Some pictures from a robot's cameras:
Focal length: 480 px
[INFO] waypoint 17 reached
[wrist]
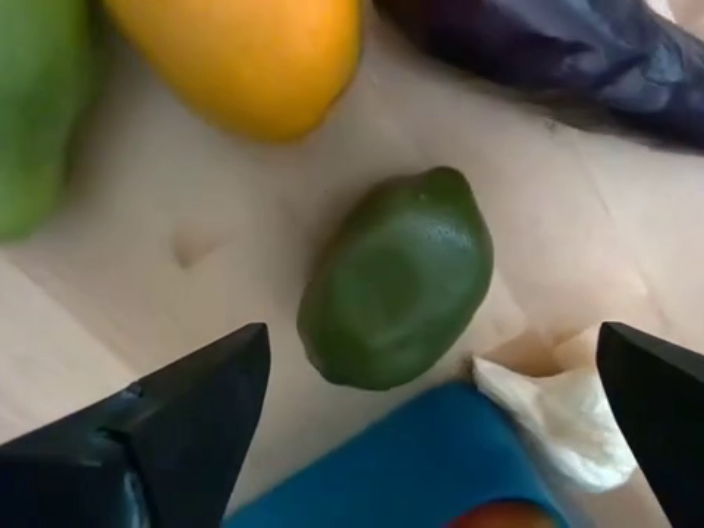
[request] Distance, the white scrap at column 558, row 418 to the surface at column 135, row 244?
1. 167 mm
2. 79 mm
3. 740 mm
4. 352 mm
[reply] 1.
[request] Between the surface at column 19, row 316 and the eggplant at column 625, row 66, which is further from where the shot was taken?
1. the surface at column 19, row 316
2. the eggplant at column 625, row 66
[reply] 1.
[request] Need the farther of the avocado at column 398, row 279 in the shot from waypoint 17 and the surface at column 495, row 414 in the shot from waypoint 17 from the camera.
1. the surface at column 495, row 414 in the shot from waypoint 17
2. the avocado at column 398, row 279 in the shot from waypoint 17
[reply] 1.
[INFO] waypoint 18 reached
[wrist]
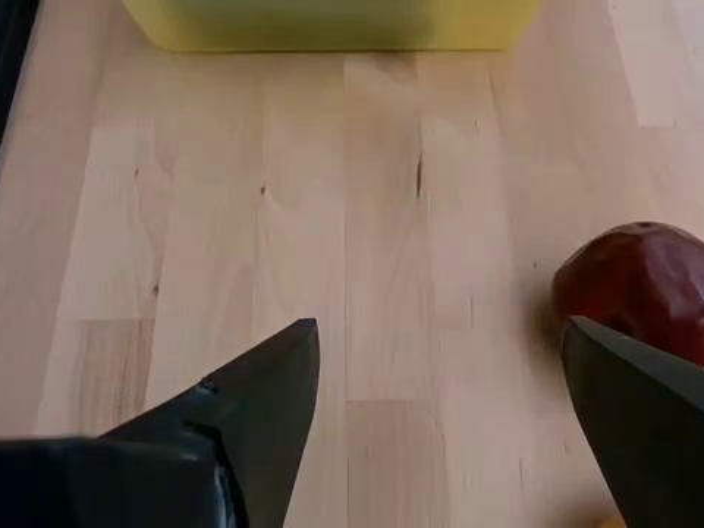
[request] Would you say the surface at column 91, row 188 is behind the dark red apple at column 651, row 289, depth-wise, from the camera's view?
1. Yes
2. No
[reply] 1.
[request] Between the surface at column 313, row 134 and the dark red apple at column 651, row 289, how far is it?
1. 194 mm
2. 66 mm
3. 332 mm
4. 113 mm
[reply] 1.
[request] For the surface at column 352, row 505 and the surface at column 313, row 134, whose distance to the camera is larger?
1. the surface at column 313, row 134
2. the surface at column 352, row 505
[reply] 1.
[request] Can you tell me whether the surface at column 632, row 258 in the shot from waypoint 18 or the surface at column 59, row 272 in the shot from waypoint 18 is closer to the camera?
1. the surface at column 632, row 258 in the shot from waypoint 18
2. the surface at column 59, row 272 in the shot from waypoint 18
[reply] 1.
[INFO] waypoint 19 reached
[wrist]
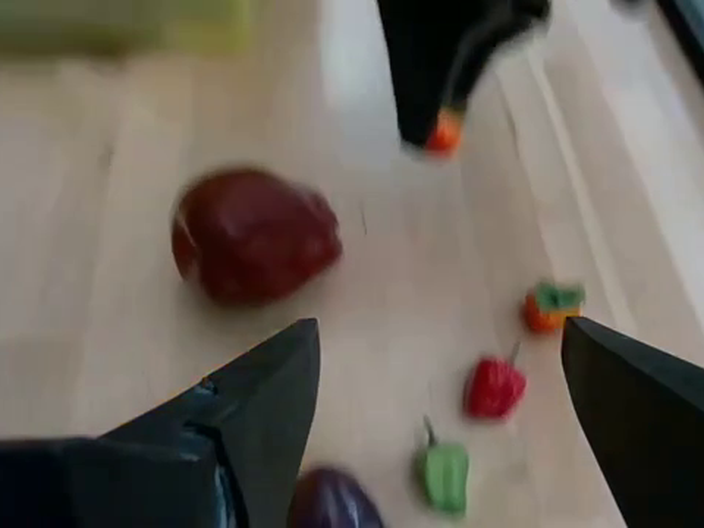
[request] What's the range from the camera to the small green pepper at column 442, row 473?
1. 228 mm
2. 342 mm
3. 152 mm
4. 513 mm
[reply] 1.
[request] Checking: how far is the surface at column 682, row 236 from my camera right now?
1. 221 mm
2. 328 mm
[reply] 2.
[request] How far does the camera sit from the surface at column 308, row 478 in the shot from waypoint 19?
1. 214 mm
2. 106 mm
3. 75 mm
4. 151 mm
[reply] 1.
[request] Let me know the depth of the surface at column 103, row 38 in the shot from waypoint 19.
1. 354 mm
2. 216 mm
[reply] 1.
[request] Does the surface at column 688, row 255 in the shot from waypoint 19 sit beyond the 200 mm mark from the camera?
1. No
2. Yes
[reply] 2.
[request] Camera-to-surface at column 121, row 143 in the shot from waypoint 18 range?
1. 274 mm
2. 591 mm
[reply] 1.
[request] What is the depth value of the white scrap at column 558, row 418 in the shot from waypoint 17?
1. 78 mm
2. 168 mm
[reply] 2.
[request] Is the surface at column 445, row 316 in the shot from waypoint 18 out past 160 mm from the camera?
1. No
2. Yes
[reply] 2.
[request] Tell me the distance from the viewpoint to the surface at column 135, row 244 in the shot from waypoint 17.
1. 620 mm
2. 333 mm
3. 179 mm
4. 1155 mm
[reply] 3.
